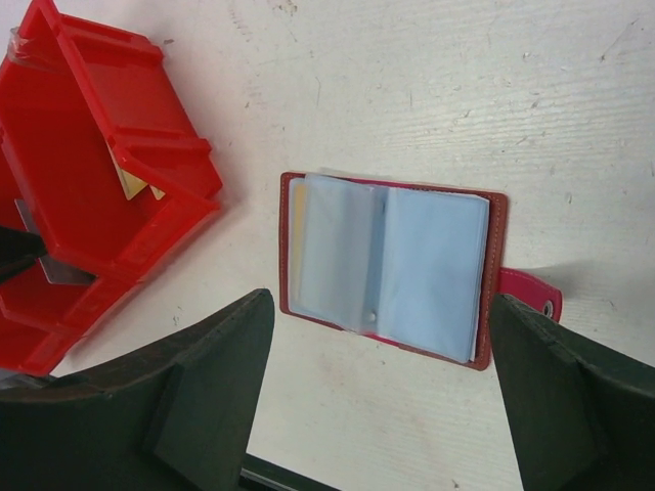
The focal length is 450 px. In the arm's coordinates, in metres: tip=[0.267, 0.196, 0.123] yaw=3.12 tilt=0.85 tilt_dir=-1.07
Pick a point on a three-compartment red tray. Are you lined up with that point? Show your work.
Three-compartment red tray: pixel (58, 147)
Where the gripper would land if lowered vertically: (481, 248)
Offset right in the image ≈ -0.350 m
Offset up in the image ≈ 0.060 m
Image right, in the arm's axes = (cos(yaw), sin(yaw)) = (cos(3.12), sin(3.12)) = (-1.000, 0.022)
Image up, in the arm's axes = (-sin(yaw), cos(yaw)) = (-0.022, -1.000)
Move = offset right * image right + offset up * image up = -0.350 * (-1.000, 0.022) + 0.060 * (-0.022, -1.000) = (0.349, -0.068) m
New position = tip + move = (0.267, 0.196) + (0.349, -0.068) = (0.616, 0.128) m
Length of the move = sqrt(0.349^2 + (-0.068)^2) = 0.356 m
Lined up (within 0.02 m)? 0.356 >= 0.02, so no
